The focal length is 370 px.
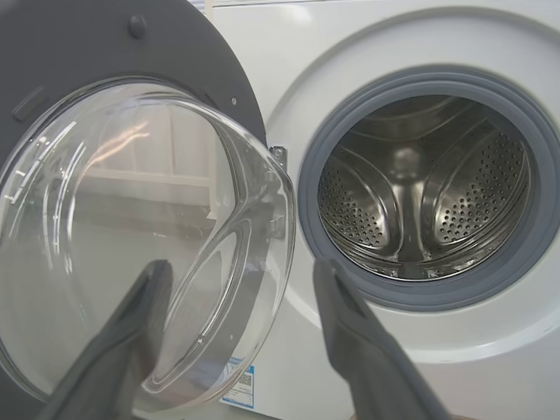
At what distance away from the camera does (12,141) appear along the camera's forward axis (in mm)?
190

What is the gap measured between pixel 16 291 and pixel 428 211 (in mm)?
754

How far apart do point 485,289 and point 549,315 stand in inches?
3.17

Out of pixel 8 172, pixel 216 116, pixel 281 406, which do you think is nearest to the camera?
pixel 8 172

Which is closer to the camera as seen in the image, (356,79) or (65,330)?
(65,330)

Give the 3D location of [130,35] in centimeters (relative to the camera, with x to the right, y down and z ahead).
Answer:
(-10.5, -12.3, 24.7)

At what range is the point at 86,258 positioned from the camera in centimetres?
22.2

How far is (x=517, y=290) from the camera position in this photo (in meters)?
0.508

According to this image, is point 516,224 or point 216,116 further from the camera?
point 516,224

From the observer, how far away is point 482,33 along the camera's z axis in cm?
42.0

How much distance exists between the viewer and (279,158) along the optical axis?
0.515 m

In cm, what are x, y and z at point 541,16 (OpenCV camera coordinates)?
(27.0, -20.1, 39.6)

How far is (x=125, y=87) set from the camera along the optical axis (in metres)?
0.250

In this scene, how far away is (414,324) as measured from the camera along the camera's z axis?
558 mm

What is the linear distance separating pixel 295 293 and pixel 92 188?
0.409m

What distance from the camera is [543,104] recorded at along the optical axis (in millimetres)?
433

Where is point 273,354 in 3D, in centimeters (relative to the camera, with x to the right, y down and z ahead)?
(-1.1, 24.1, 61.3)

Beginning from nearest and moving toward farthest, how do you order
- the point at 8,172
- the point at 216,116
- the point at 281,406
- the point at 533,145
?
the point at 8,172 < the point at 216,116 < the point at 533,145 < the point at 281,406

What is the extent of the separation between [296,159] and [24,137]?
36.5cm

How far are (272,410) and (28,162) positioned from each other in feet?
2.012

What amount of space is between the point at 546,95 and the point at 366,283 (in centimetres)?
31.8

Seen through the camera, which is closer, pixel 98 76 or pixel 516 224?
pixel 98 76

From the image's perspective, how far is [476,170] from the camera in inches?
28.84
